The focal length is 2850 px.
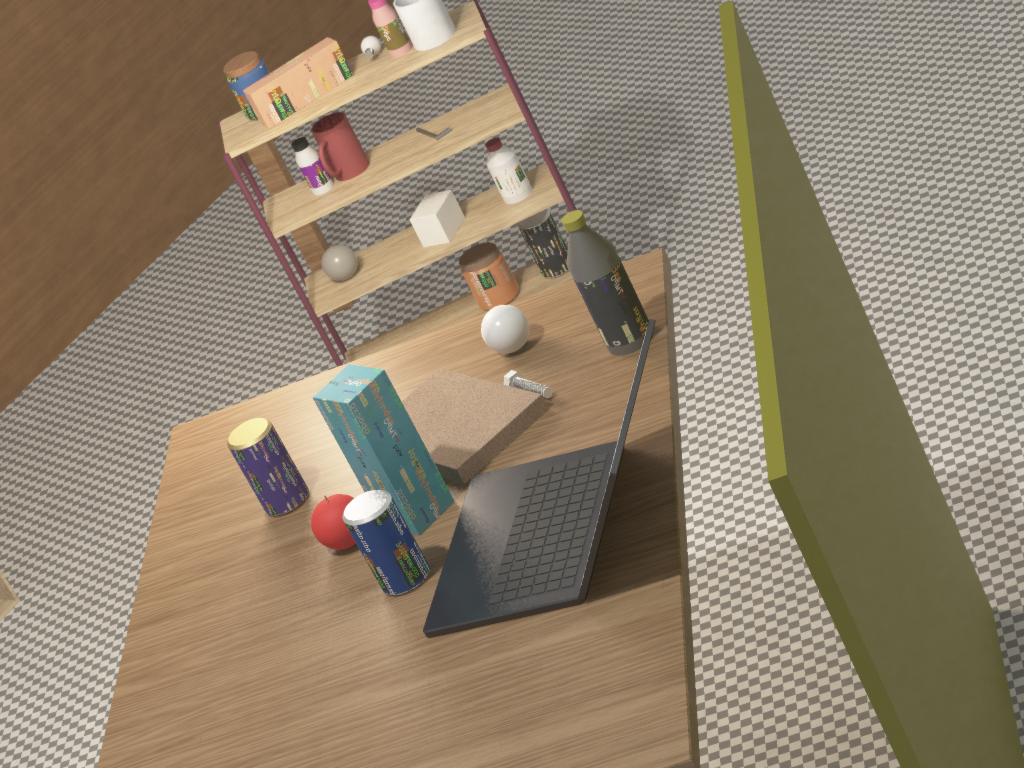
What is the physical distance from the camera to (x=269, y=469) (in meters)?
3.78

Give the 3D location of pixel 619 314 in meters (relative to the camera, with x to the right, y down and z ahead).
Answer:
(0.142, -0.092, 3.757)

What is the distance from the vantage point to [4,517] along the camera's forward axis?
19.435 feet

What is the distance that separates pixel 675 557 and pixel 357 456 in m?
0.47

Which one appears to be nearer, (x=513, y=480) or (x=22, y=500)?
(x=513, y=480)

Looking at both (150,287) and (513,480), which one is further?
(150,287)

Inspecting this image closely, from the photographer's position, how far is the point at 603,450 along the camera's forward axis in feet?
11.79

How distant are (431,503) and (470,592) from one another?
0.22 metres

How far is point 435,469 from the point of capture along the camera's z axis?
363.7 cm

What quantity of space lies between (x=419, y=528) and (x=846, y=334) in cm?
61.7

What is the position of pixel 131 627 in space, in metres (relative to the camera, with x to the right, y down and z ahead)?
(-0.499, 0.319, 3.744)

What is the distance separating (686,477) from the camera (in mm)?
4975

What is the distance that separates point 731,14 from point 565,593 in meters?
0.87

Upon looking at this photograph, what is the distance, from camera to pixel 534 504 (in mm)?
3554

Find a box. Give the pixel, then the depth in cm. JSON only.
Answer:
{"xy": [469, 420], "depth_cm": 376.6}

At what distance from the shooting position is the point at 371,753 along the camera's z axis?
10.781 feet

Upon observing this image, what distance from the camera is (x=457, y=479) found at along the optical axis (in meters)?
3.69

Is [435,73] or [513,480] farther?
[435,73]
